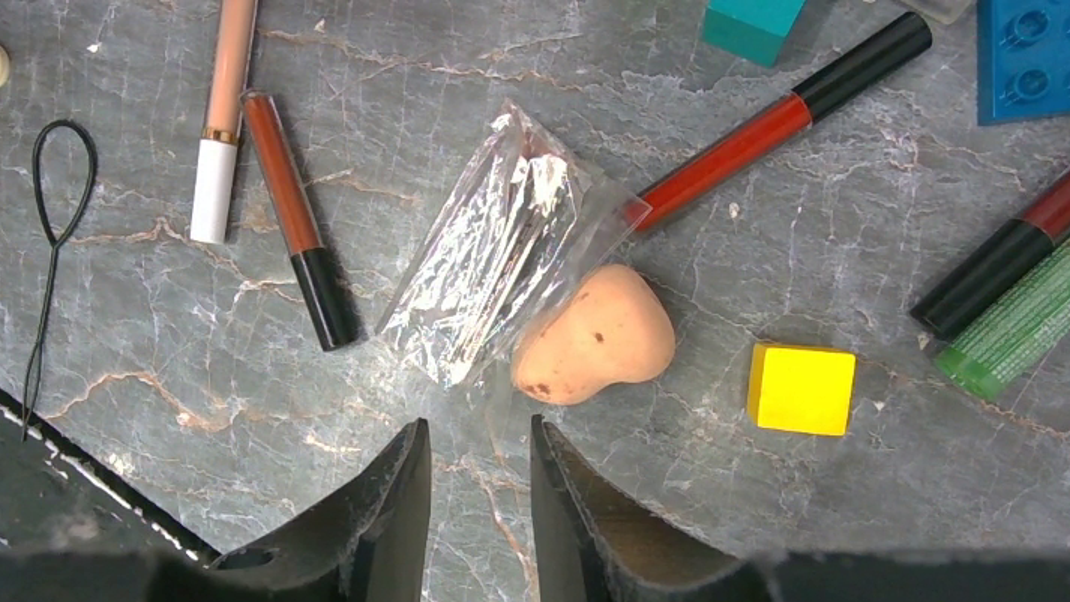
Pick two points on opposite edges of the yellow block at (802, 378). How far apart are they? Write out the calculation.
Physical span ≈ 2.7 cm
Edge pixels: (797, 433), (806, 345)
Apparent span = √((806 − 797)² + (433 − 345)²) = 88 px
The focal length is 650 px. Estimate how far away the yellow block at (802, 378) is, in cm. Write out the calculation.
Depth = focal length × physical span ÷ apparent span = 650 × 2.7 ÷ 88 = 19.9 cm
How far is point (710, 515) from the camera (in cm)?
22.9
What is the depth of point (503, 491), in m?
0.247
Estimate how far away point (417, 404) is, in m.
0.252
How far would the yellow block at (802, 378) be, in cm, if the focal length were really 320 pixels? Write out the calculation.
Depth = focal length × physical span ÷ apparent span = 320 × 2.7 ÷ 88 = 9.8 cm
